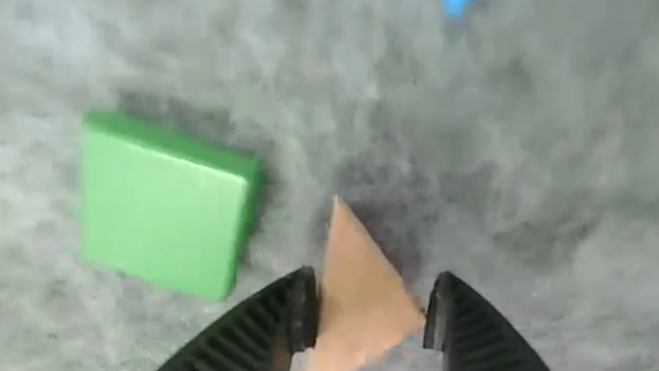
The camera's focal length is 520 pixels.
Suppose the image is rotated 180 degrees. Which of the green square at (168, 197) or the pale tan triangle at (368, 310) would end up nearer the bottom edge?
(A) the green square
(B) the pale tan triangle

(A) the green square

In a mirror-image copy of this picture, where would the green square at (168, 197) be relative to the pale tan triangle at (368, 310): right or left?
(A) right
(B) left

(A) right

To remove the green square at (168, 197) from the shot by discarding one half, right or left, which half goes?
(A) left
(B) right

(A) left

